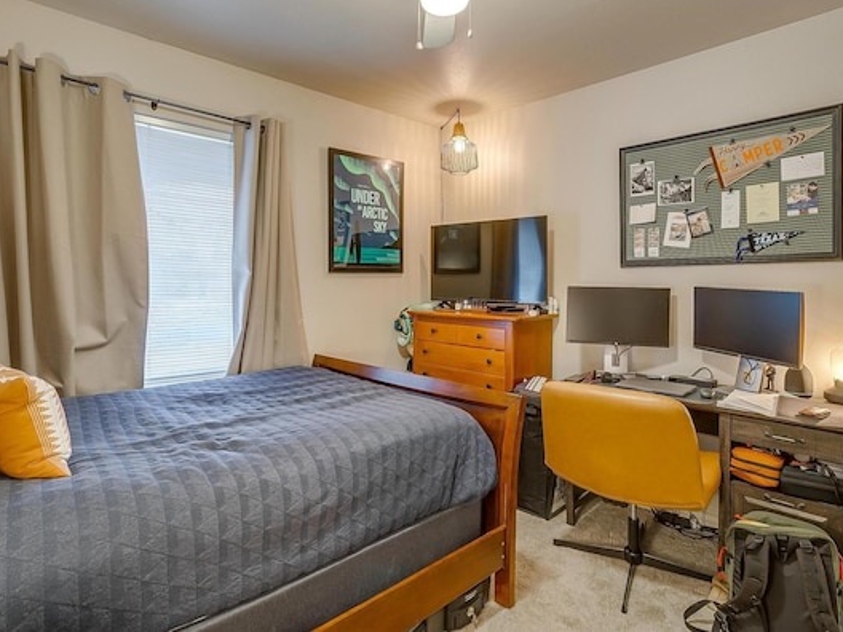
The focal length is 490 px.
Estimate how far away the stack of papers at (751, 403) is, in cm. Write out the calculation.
Endpoints: (717, 401), (777, 409)
Real size ≈ 25.1 cm
Size in pixels = √((777 − 717)² + (409 − 401)²) = 61 px
Distance = focal length × real size ÷ size in pixels = 490 × 25.1 ÷ 61 = 201.6 cm
